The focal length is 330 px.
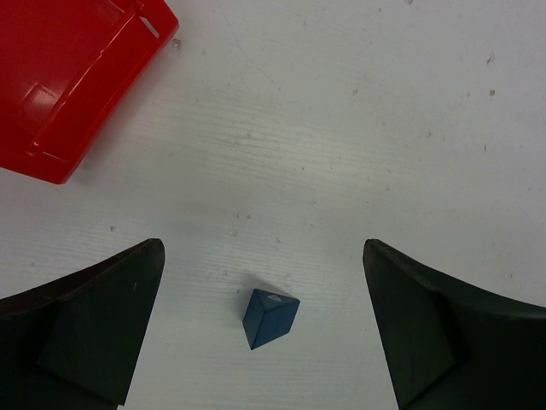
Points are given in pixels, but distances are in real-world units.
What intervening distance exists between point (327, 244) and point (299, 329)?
0.242ft

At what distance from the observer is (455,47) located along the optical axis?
26.9 cm

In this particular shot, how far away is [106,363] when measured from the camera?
100 millimetres

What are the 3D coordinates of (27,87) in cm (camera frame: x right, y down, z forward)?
(-15.3, -7.3, 20.0)

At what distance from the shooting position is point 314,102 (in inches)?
9.74

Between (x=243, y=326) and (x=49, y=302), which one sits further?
(x=243, y=326)

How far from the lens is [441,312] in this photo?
0.264ft

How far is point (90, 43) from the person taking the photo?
0.672 ft

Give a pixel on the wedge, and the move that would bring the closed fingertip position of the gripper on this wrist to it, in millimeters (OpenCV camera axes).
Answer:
(270, 318), offset (2, 52, 81)

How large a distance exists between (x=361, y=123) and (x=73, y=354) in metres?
0.234

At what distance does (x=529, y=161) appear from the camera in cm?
30.5

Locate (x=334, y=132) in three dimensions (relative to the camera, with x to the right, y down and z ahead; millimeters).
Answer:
(43, -57, 255)

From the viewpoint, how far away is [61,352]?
0.080 meters

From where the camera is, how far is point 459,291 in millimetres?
85

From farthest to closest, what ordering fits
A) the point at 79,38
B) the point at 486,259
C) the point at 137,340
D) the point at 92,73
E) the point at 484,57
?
the point at 486,259, the point at 484,57, the point at 79,38, the point at 92,73, the point at 137,340

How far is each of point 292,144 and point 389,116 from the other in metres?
0.084

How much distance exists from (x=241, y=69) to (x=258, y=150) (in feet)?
0.188

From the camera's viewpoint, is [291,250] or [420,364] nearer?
[420,364]
